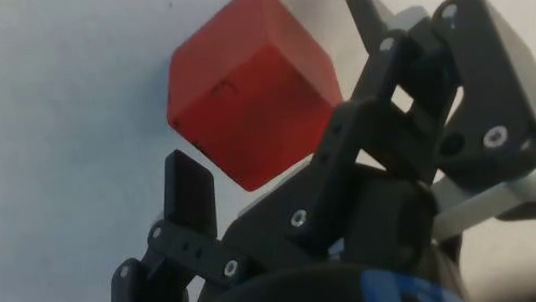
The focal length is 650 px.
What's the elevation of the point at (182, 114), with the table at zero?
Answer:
2 inches.
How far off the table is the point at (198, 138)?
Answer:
2 inches.
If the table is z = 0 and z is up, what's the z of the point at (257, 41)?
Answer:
2 inches.
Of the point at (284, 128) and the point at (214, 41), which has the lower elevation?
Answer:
The point at (214, 41).
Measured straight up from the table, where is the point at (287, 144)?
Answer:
2 inches.
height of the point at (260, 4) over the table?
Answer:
1 inch.
